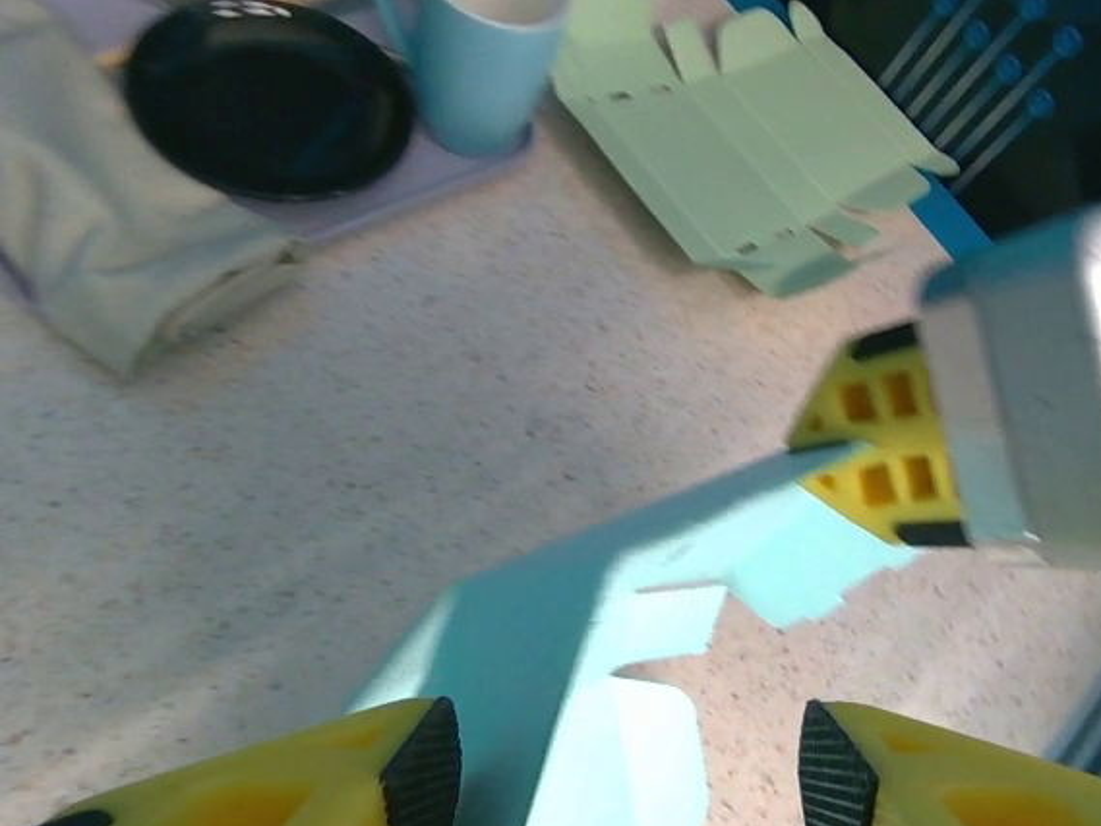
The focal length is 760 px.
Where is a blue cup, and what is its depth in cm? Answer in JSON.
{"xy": [484, 55], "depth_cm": 39.5}
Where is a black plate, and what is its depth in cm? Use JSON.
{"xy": [264, 99], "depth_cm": 42.8}
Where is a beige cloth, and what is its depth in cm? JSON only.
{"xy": [136, 258], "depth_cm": 33.9}
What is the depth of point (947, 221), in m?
0.62
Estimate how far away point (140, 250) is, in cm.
34.3
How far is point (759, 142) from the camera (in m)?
0.58
